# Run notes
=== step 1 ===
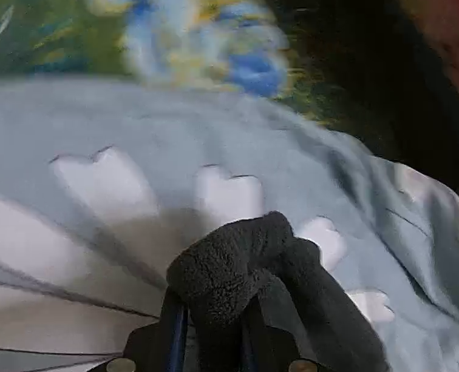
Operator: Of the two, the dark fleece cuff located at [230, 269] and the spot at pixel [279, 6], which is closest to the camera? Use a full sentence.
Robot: Comparing how far the dark fleece cuff located at [230, 269] and the spot at pixel [279, 6] are from the camera, the nearer is the dark fleece cuff located at [230, 269].
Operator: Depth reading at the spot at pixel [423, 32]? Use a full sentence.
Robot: The distance from the camera to the spot at pixel [423, 32] is 0.347 meters.
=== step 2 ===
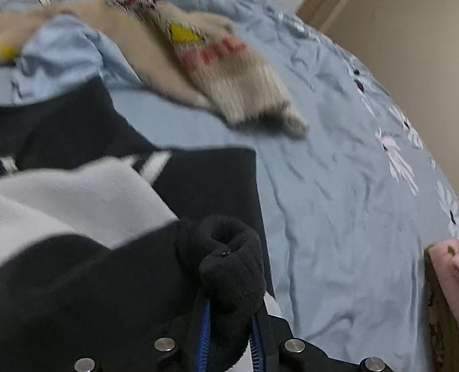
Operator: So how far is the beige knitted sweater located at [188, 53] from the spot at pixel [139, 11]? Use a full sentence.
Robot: Between the beige knitted sweater located at [188, 53] and the spot at pixel [139, 11], the distance is 0.094 meters.
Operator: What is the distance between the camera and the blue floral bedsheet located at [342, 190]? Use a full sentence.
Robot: From the lens, the blue floral bedsheet located at [342, 190] is about 0.255 meters away.
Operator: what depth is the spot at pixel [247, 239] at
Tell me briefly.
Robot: The spot at pixel [247, 239] sits 0.107 meters from the camera.
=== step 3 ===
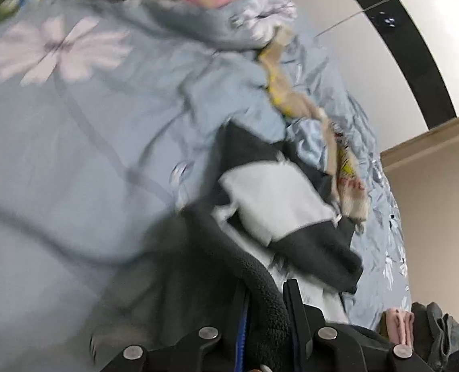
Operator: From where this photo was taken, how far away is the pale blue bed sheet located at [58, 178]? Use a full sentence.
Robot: In camera coordinates, the pale blue bed sheet located at [58, 178] has a depth of 0.216 meters.
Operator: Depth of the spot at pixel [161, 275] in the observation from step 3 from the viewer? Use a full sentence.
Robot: Relative to the camera, the spot at pixel [161, 275] in the observation from step 3 sits at a depth of 0.242 meters.
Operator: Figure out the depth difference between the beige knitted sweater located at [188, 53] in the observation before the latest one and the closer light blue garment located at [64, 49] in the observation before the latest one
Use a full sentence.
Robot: From the viewpoint, the beige knitted sweater located at [188, 53] in the observation before the latest one is farther than the light blue garment located at [64, 49] in the observation before the latest one by approximately 0.074 meters.
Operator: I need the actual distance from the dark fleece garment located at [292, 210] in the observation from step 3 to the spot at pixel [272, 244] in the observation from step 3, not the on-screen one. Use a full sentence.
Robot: The distance from the dark fleece garment located at [292, 210] in the observation from step 3 to the spot at pixel [272, 244] in the observation from step 3 is 0.071 meters.
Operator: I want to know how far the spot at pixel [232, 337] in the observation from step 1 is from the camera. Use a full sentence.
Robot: The spot at pixel [232, 337] in the observation from step 1 has a depth from the camera of 0.103 meters.
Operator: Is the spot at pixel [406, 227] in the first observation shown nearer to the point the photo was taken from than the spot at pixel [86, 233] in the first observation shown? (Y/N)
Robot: N
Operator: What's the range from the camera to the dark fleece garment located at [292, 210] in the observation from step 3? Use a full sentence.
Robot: The image puts the dark fleece garment located at [292, 210] in the observation from step 3 at a depth of 0.394 meters.
